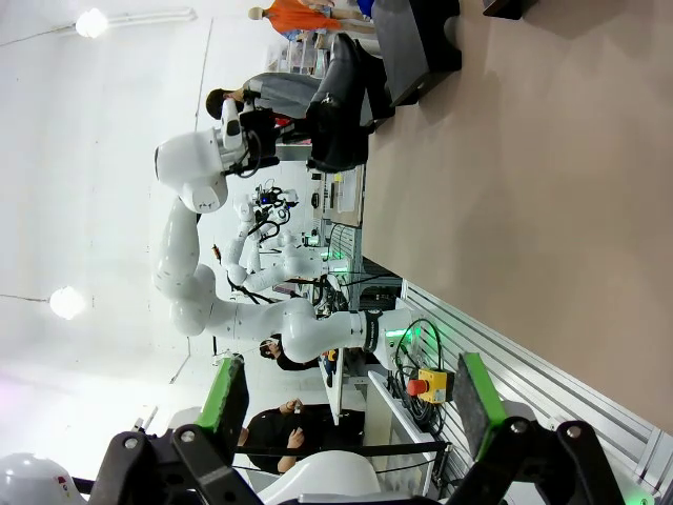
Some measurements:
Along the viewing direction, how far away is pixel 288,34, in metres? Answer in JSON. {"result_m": 4.181}
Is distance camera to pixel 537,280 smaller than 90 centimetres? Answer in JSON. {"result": true}
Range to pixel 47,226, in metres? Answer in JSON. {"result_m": 4.330}
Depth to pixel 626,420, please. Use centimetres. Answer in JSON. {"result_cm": 34.0}
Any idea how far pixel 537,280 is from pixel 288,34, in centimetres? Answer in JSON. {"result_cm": 483.0}
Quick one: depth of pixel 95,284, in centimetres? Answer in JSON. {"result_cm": 458.6}
